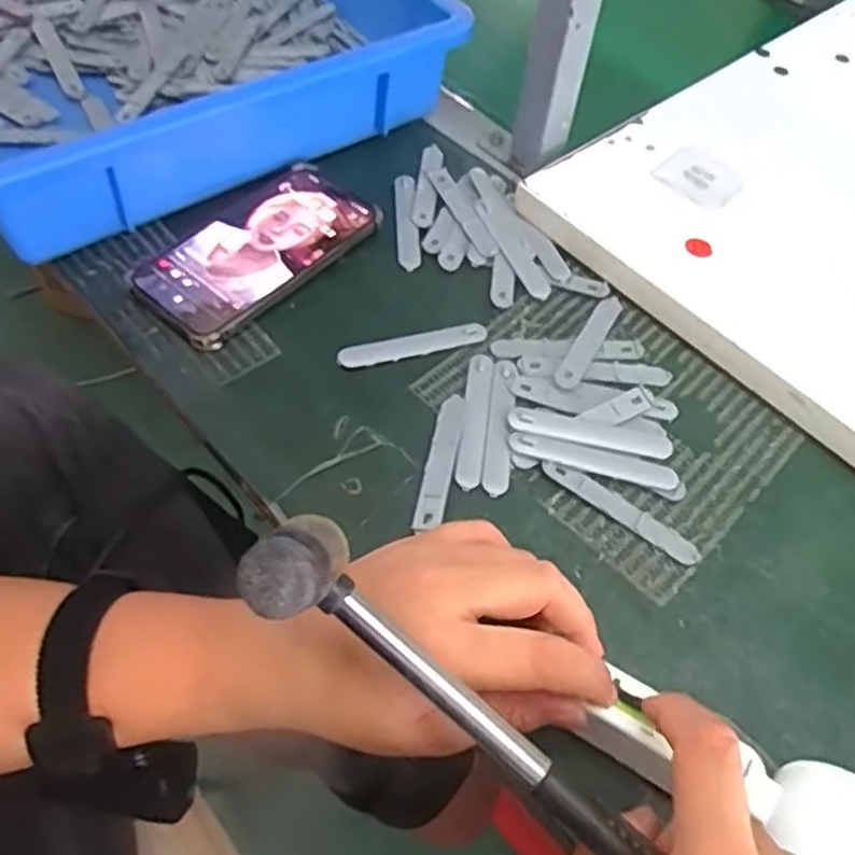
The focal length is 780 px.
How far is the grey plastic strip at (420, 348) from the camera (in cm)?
48.6
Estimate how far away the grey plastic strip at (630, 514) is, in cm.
42.9
